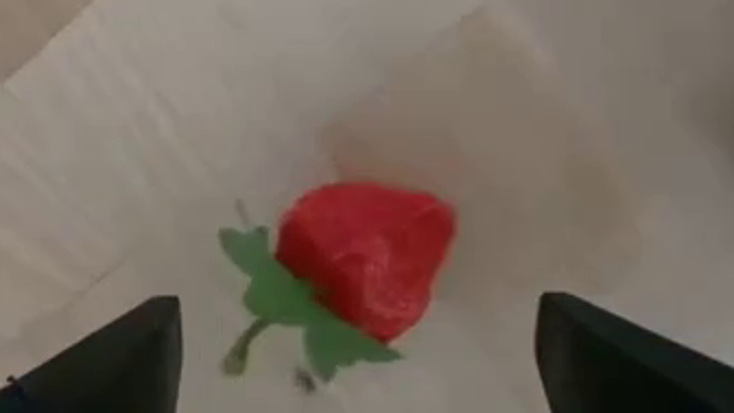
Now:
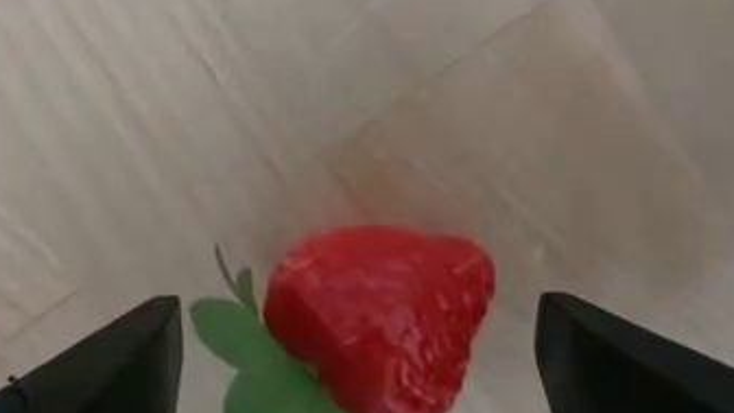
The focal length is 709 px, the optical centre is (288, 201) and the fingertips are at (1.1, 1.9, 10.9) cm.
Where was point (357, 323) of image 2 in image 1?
[345, 251]
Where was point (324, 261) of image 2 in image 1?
[319, 207]
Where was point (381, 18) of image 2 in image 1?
[351, 33]
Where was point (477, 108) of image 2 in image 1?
[429, 95]
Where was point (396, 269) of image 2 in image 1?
[374, 213]
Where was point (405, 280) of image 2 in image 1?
[381, 221]
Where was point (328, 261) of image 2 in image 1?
[322, 207]
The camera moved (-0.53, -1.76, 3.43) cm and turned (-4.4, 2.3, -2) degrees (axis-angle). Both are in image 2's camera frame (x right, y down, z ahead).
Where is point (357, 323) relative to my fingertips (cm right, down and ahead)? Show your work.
Same point in image 1: (345, 251)
Lens distortion: small
Without the rotation = (345, 251) rotated by (4.4, -2.3, 2) degrees = (315, 198)
Parallax in y = 198 - 323 = -125 px
Pixels from centre = 198 - 201 = -3 px
Depth = (focal length * move down - pixels from centre * move ahead) / parallax = (709 * (-1.76) - (-3) * 3.43) / (-125) = (-1247.84 - (-10.29)) / (-125) = -1237.55 / (-125) = 9.9 cm
Right of the camera = (x - centre x) * depth / focal length = (357 - 288) * 9.9 / 709 = 1.0 cm
Down from the camera = (y - centre y) * depth / focal length = (323 - 201) * 9.9 / 709 = 1.7 cm
From the fingertips = (right, down, depth) - fingertips = (1.0, 1.7, 9.9) - (1.1, 1.9, 10.9) = (-0.1, -0.2, -1.0) cm
Between the fingers? yes
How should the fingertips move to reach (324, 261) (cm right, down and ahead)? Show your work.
Same point in image 1: (319, 207)
Lens distortion: small
Without the rotation = (319, 207) rotated by (4.4, -2.3, 2) degrees = (291, 153)
Parallax in y = 153 - 261 = -108 px
Pixels from centre = 153 - 201 = -48 px
Depth = (focal length * move down - pixels from centre * move ahead) / parallax = (709 * (-1.76) - (-48) * 3.43) / (-108) = (-1247.84 - (-164.64)) / (-108) = -1083.2 / (-108) = 10.0 cm
Right of the camera = (x - centre x) * depth / focal length = (324 - 288) * 10.0 / 709 = 0.5 cm
Down from the camera = (y - centre y) * depth / focal length = (261 - 201) * 10.0 / 709 = 0.8 cm
From the fingertips = (right, down, depth) - fingertips = (0.5, 0.8, 10.0) - (1.1, 1.9, 10.9) = (-0.6, -1.1, -0.9) cm
Between the fingers? maybe
